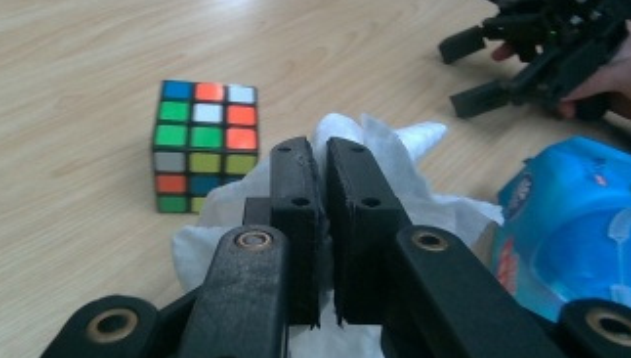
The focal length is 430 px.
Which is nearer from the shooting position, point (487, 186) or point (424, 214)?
point (424, 214)

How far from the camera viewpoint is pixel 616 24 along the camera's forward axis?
0.323 metres

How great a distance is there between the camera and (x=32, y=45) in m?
0.314

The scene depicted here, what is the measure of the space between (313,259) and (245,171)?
152 millimetres

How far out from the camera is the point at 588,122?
0.410m

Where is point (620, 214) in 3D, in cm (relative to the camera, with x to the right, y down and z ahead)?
(15.2, 1.7, 22.6)

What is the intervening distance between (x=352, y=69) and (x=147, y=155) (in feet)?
0.660

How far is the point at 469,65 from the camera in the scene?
0.431 m

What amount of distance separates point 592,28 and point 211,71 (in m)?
0.291

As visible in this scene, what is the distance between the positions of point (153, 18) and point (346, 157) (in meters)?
0.346

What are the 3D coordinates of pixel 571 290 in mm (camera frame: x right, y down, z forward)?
(113, 49, 200)

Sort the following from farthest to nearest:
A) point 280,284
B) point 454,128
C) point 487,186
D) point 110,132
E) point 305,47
point 305,47 > point 454,128 > point 487,186 > point 110,132 > point 280,284

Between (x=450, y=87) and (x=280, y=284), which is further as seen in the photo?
(x=450, y=87)

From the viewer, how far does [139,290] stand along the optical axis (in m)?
0.216

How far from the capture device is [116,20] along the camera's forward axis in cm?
35.8

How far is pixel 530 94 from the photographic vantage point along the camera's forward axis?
0.333 metres

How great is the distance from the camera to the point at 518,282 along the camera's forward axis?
0.224 meters

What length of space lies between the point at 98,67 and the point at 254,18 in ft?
0.521

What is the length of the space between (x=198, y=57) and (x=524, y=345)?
1.128ft

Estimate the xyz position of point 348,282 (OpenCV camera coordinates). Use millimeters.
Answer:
(6, 19, 81)

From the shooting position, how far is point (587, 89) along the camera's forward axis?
1.153ft

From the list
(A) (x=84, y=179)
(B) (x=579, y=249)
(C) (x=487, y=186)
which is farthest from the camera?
(C) (x=487, y=186)

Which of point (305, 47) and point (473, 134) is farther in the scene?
point (305, 47)
